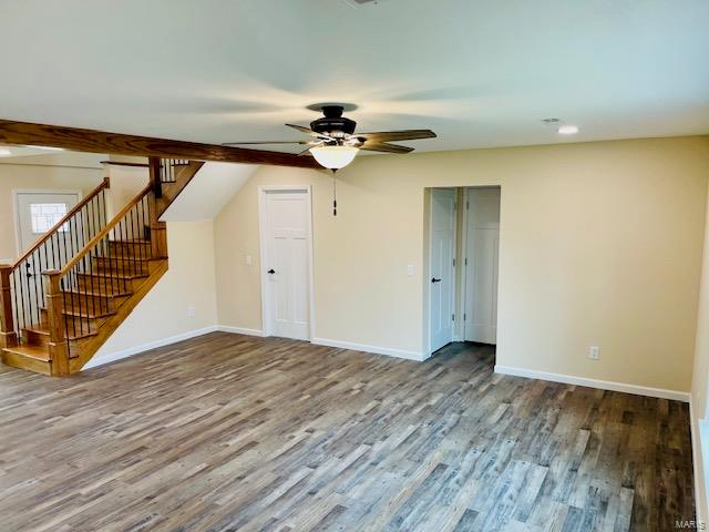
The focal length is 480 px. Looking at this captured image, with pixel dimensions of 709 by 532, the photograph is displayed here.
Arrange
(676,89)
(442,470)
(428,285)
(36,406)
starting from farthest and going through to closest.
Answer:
(428,285), (36,406), (442,470), (676,89)

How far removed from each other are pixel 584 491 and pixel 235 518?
7.28 feet

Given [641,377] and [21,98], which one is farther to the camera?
[641,377]

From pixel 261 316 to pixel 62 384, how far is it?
258 cm

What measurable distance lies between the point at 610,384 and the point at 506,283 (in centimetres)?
141

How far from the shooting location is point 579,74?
87.1 inches

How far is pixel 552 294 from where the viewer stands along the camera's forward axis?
16.4 ft

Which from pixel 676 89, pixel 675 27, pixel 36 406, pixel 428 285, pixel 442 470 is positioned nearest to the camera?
pixel 675 27

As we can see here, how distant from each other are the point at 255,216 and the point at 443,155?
110 inches

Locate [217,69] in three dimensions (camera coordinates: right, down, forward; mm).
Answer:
(-582, -837, 2057)

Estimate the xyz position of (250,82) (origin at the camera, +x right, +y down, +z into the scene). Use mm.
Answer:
(-492, -871, 2295)

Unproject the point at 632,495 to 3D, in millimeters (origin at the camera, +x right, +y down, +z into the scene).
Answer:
(1768, 1464, 3078)

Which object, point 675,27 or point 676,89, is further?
point 676,89

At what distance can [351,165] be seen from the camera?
6004mm

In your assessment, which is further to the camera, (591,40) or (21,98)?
(21,98)

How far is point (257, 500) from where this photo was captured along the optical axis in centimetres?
307

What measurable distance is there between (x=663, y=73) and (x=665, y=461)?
275 cm

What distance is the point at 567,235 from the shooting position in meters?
4.88

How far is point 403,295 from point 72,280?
4531mm

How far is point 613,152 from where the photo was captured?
4.60 meters

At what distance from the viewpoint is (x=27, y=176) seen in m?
7.16

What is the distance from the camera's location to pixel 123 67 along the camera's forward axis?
201cm

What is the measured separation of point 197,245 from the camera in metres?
6.89
